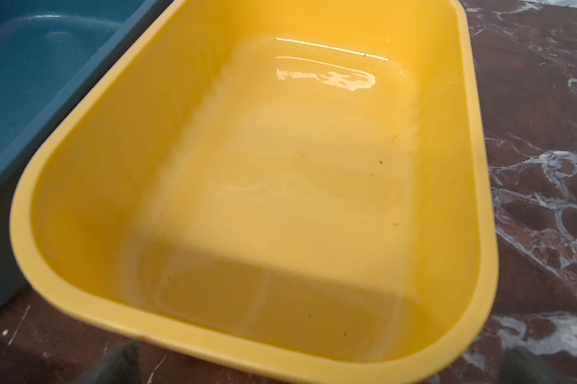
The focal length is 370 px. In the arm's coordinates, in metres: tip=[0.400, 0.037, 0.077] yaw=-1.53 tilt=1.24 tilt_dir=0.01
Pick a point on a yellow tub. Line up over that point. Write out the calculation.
Yellow tub: at (252, 212)
Spot straight below the gripper: (316, 363)
Gap right in the image ≈ -0.030 m
Gap up in the image ≈ 0.086 m
Image right, in the arm's axes = (cos(yaw), sin(yaw)) = (cos(-1.53), sin(-1.53)) = (0.041, -0.999)
Image up, in the arm's axes = (-sin(yaw), cos(yaw)) = (0.999, 0.041)
Move = gap right × image right + gap up × image up = -0.030 × (0.041, -0.999) + 0.086 × (0.999, 0.041) = (0.085, 0.033) m
New position = tip + move = (0.400, 0.037) + (0.085, 0.033) = (0.485, 0.070) m
Length of the move = √(0.085² + 0.033²) = 0.091 m
Lined up already (within 0.02 m)? 0.091 ≥ 0.02, so no
